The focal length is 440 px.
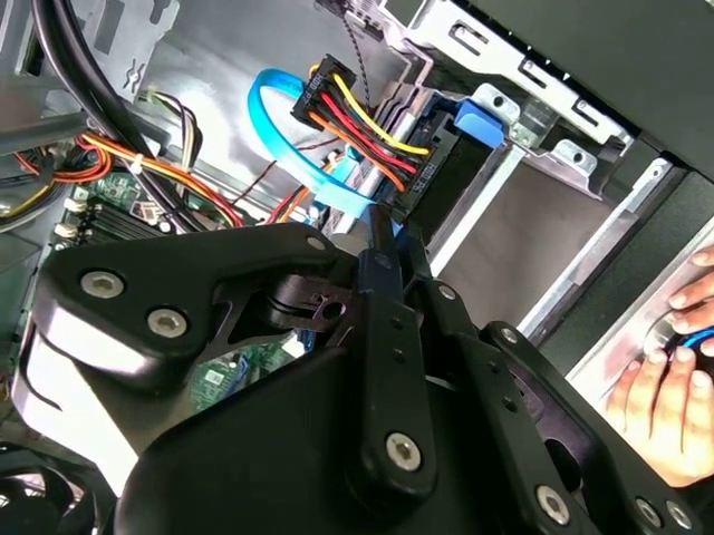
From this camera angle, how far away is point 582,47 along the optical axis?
128 millimetres

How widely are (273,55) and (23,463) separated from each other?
338mm

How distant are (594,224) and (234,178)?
0.23 meters

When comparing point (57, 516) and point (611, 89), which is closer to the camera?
point (611, 89)

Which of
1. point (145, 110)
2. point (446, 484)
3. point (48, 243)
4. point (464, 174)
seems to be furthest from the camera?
point (48, 243)

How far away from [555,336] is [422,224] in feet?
0.22

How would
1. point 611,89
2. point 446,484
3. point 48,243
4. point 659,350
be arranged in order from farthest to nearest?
point 659,350
point 48,243
point 611,89
point 446,484

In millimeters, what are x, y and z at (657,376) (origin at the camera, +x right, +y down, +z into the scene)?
(254, 94, 367)

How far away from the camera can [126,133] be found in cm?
20.7

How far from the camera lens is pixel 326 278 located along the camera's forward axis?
0.369ft

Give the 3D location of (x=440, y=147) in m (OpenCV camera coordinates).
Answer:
(0.030, -0.041, 0.155)

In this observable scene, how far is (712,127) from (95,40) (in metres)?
0.27

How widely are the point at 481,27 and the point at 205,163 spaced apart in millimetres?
231

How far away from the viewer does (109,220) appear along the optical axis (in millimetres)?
301

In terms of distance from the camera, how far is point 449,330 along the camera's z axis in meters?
0.11

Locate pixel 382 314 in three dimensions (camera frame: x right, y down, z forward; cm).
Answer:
(0.5, 1.0, 9.3)

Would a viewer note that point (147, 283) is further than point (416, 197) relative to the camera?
No

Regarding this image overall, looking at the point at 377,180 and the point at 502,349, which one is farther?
the point at 377,180

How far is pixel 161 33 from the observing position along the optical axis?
224 mm

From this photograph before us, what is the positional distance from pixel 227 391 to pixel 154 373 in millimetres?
324

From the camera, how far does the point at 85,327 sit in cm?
6.5

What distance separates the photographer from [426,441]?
0.07 meters

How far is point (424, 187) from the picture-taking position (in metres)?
0.16
